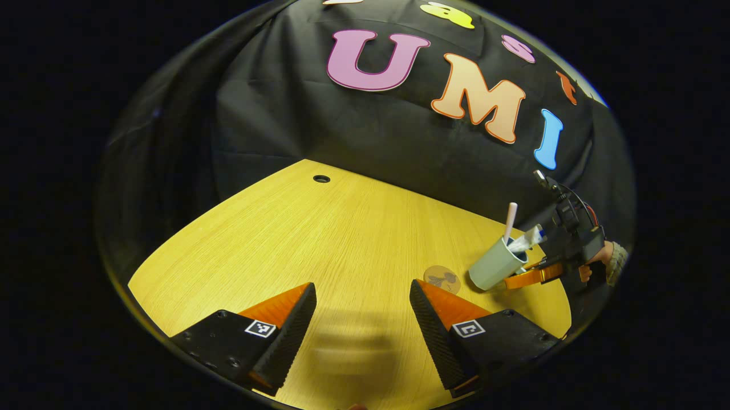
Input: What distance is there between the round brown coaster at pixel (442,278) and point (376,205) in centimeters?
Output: Roughly 26.0 cm.
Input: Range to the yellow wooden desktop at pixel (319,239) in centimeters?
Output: Roughly 31.2 cm.
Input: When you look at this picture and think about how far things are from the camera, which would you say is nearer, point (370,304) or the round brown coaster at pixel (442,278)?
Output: Point (370,304).
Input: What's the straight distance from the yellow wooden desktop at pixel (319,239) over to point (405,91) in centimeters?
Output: Roughly 52.3 cm.
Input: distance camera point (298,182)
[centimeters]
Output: Roughly 47.3 cm.
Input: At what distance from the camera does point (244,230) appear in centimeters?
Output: Roughly 27.0 cm.
